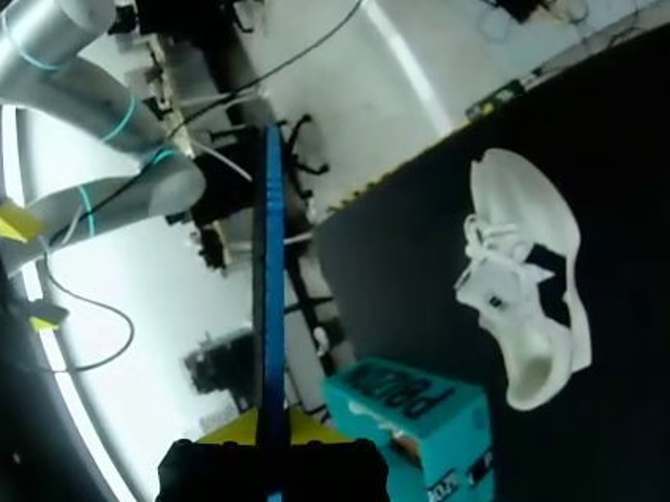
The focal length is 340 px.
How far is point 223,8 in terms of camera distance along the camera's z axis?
2.289m

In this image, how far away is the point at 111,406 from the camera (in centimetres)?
239.0

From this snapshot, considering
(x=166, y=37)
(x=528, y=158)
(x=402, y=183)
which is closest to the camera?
(x=528, y=158)

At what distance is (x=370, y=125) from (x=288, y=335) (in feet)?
7.181

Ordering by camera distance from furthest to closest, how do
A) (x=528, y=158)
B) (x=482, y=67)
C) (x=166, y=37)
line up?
(x=166, y=37), (x=482, y=67), (x=528, y=158)

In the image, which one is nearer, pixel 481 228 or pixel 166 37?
pixel 481 228

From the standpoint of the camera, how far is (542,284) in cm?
29.7

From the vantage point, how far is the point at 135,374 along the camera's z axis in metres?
2.538

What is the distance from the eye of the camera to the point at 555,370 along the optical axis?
28.8 cm

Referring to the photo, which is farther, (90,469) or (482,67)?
(90,469)

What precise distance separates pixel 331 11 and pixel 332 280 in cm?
158.8

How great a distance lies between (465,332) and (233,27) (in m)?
3.295

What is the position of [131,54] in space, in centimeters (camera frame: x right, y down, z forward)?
(-221.2, -241.1, 288.2)

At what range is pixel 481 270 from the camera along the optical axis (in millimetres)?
311

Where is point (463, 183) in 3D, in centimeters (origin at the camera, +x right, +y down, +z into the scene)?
(18.2, -9.5, 43.8)

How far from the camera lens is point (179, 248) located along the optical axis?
286.6 cm

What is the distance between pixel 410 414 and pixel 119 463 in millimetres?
3410

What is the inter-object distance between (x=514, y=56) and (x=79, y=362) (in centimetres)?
370.4

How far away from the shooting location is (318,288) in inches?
123.43

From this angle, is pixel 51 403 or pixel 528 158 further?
pixel 51 403

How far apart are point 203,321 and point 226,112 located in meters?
2.286

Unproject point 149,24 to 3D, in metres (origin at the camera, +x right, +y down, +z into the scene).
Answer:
(-1.504, -2.098, 2.127)

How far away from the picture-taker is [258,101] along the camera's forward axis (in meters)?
2.782
